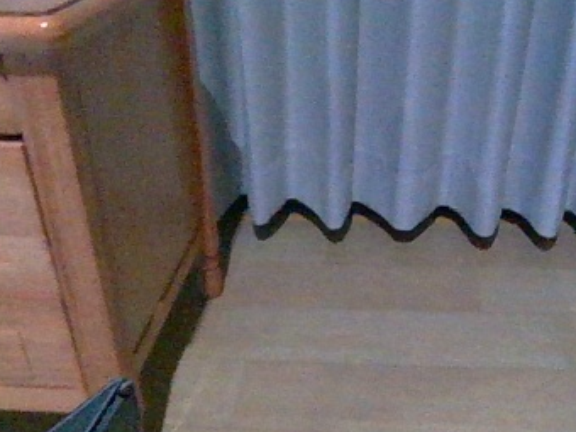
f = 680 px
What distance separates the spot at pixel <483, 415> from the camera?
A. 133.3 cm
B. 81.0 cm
B
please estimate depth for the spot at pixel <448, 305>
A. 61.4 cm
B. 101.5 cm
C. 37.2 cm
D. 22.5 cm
B
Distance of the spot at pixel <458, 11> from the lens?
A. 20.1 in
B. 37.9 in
B
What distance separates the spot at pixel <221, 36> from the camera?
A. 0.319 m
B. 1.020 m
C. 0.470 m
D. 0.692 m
B
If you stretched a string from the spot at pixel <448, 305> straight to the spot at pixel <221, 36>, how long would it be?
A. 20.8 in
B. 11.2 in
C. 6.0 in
A
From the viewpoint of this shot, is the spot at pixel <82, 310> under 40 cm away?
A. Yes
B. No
B
